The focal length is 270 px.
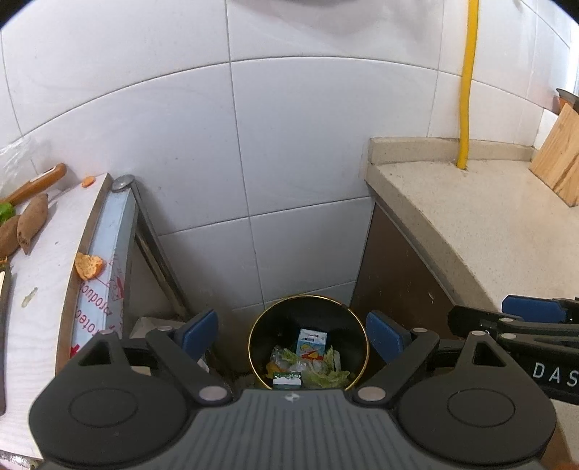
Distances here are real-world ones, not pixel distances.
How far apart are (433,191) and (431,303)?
162 mm

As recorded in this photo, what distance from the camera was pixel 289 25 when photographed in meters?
0.238

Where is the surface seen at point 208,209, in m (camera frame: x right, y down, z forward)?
(-0.127, -0.067, 0.395)

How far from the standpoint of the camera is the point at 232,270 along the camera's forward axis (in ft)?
1.639

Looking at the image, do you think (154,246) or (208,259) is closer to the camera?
(154,246)

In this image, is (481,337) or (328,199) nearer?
(481,337)

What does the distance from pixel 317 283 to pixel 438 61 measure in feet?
1.672

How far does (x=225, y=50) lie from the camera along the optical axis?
24.5cm

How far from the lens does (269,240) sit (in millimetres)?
473

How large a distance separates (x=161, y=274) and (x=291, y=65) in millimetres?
370

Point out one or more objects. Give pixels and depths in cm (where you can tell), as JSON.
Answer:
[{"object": "bin", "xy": [358, 325], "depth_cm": 50.1}, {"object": "table", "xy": [43, 274]}, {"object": "orange peel", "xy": [88, 266], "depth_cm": 18.1}]

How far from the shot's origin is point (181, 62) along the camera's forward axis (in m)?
0.240

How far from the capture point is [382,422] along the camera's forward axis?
1.92 inches

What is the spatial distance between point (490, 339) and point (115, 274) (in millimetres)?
251

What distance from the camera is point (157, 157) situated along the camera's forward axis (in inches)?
12.33

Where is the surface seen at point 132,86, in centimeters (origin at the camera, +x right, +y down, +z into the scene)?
(-19.4, -20.2, 23.7)

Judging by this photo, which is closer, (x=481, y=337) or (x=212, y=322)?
(x=481, y=337)

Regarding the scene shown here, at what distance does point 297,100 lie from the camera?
31.4cm
